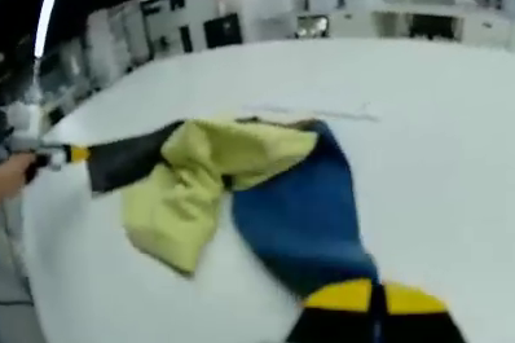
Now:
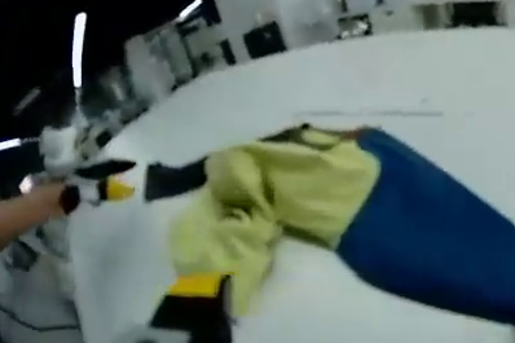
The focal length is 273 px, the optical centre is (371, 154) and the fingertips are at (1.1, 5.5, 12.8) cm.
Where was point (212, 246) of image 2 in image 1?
[162, 215]
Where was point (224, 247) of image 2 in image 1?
[171, 215]
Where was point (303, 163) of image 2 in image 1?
[247, 143]
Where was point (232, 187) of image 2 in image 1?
[184, 154]
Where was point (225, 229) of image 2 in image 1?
[175, 197]
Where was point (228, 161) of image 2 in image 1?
[183, 130]
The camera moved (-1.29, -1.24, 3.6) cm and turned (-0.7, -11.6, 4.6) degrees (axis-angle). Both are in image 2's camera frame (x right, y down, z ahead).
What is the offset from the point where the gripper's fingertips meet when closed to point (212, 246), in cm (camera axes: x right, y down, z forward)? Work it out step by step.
Same point in image 1: (162, 215)
Lens distortion: too large to triangulate
Depth by eye ≈ 22.5 cm
Right of the camera ≈ -15.6 cm
Down from the camera ≈ 9.0 cm
From the fingertips = (right, down, depth) − fingertips = (-15.6, 9.0, 22.5) − (1.1, 5.5, 12.8) = (-16.7, 3.5, 9.7) cm
Would closing now pinch that exact spot? no
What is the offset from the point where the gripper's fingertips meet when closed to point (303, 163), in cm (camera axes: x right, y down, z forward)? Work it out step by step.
Same point in image 1: (247, 143)
Lens distortion: too large to triangulate
Depth by eye ≈ 25.2 cm
Right of the camera = (x − centre x) × depth ÷ focal length = (303 − 371) × 25.2 ÷ 273 = -6.3 cm
Down from the camera = (y − centre y) × depth ÷ focal length = (163 − 154) × 25.2 ÷ 273 = 0.8 cm
From the fingertips = (right, down, depth) − fingertips = (-6.3, 0.8, 25.2) − (1.1, 5.5, 12.8) = (-7.4, -4.7, 12.4) cm
Would closing now pinch that exact spot? no
